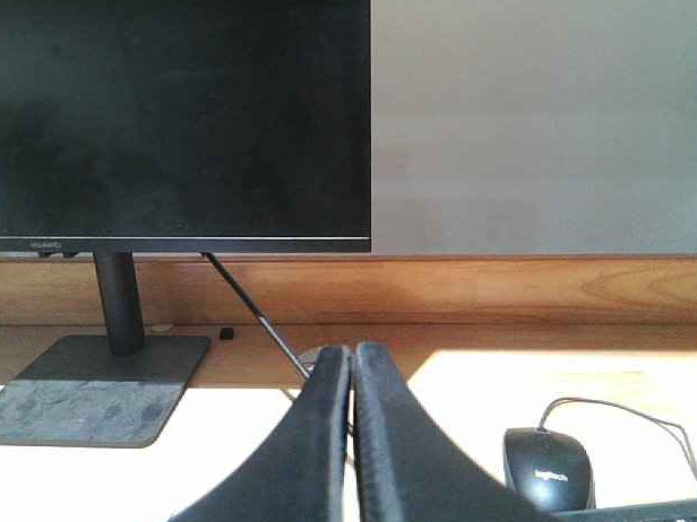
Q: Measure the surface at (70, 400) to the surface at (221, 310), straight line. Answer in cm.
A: 19
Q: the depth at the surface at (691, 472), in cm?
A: 43
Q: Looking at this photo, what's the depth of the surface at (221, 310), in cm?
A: 67
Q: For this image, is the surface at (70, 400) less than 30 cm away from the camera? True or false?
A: False.
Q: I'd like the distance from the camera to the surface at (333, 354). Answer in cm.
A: 11
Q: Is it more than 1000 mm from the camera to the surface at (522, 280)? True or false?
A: False.
